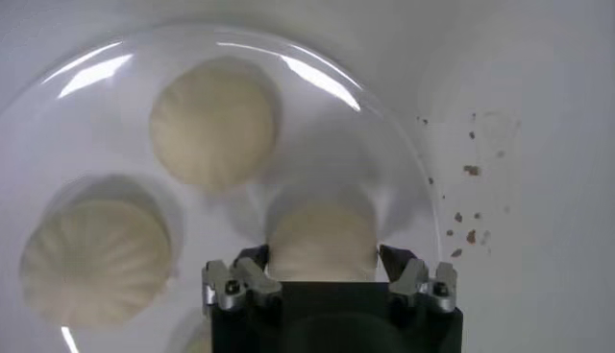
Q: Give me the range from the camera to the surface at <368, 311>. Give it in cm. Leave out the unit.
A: 14.3
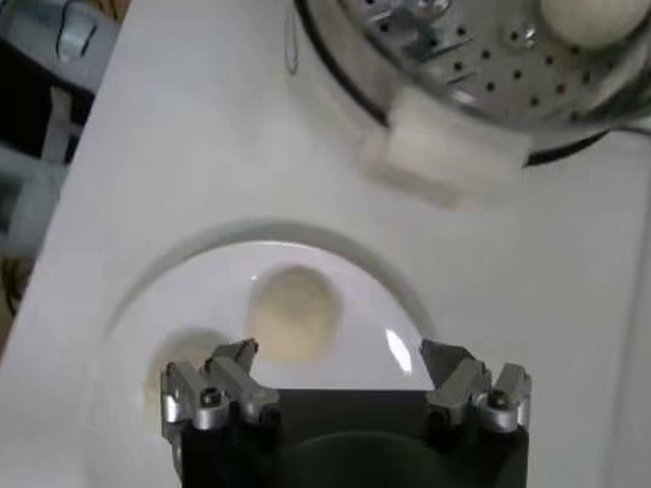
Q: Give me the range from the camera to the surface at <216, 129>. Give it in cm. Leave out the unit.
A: 43.4
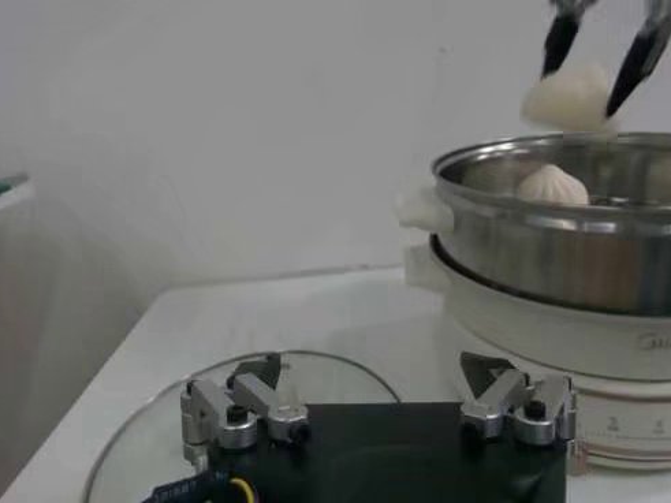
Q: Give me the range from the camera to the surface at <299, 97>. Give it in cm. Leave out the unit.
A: 65.8
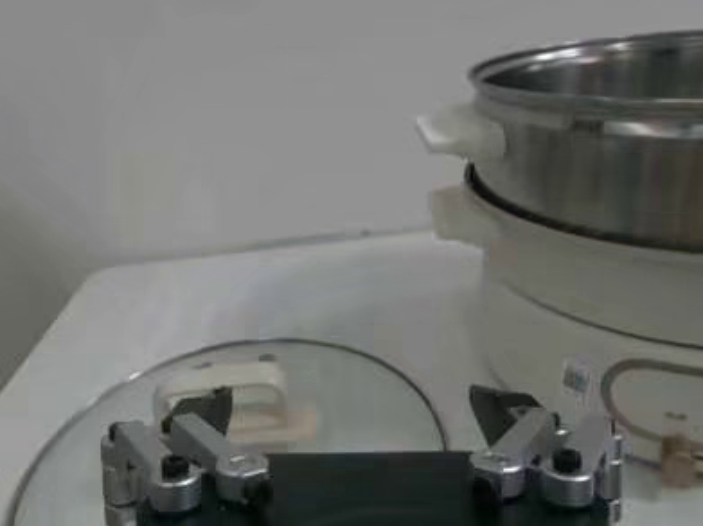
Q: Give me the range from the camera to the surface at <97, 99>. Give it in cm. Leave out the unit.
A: 65.2
